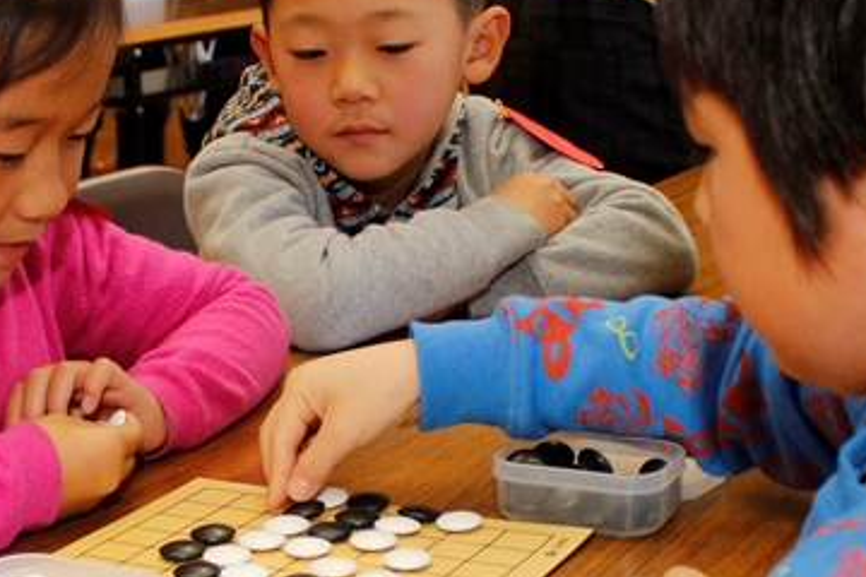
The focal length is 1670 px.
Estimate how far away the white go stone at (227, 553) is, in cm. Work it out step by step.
Edge pixels: (202, 559), (250, 551)
Actual size ≈ 3.0 cm
Apparent size = √((250 - 202)² + (559 - 551)²) = 49 px
Depth = focal length × actual size / apparent size = 1670 × 3.0 / 49 = 102.2 cm
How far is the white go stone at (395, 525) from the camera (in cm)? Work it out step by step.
Edge pixels: (377, 519), (419, 531)
Actual size ≈ 2.8 cm
Apparent size = √((419 - 377)² + (531 - 519)²) = 44 px
Depth = focal length × actual size / apparent size = 1670 × 2.8 / 44 = 106.3 cm
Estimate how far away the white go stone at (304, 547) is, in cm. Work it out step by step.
Edge pixels: (282, 546), (332, 546)
Actual size ≈ 3.1 cm
Apparent size = 332 - 282 = 50 px
Depth = focal length × actual size / apparent size = 1670 × 3.1 / 50 = 103.5 cm
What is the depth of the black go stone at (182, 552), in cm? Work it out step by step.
Edge pixels: (159, 556), (204, 545)
Actual size ≈ 2.9 cm
Apparent size = √((204 - 159)² + (556 - 545)²) = 46 px
Depth = focal length × actual size / apparent size = 1670 × 2.9 / 46 = 105.3 cm
